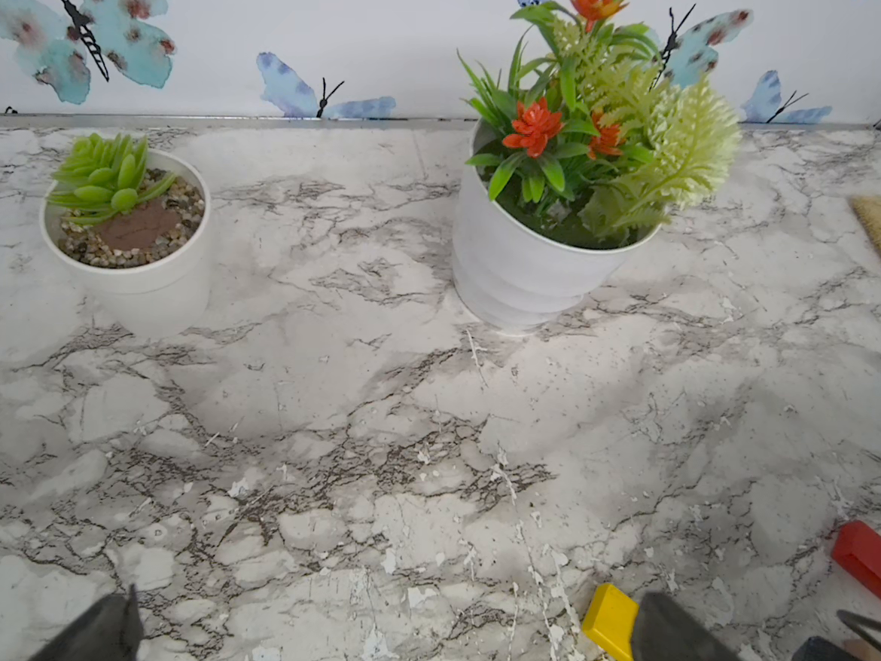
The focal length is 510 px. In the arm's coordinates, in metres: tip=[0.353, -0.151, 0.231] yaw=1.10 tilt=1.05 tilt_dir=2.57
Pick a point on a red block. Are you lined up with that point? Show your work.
Red block: at (867, 555)
Where the gripper would land if it went straight down: (310, 657)
Offset right in the picture ≈ 0.359 m
Offset up in the picture ≈ 0.050 m
Picture right, in the arm's axes = (cos(yaw), sin(yaw)) = (cos(1.10), sin(1.10)) = (0.454, 0.891)
Picture up, in the arm's axes = (-sin(yaw), cos(yaw)) = (-0.891, 0.454)
Move = offset right · picture right + offset up · picture up = 0.359 · (0.454, 0.891) + 0.050 · (-0.891, 0.454) = (0.118, 0.343) m
Goal = tip + move = (0.353, -0.151) + (0.118, 0.343) = (0.471, 0.192) m
Distance to move = √(0.118² + 0.343²) = 0.363 m
Lined up (within 0.02 m)? 0.363 ≥ 0.02, so no
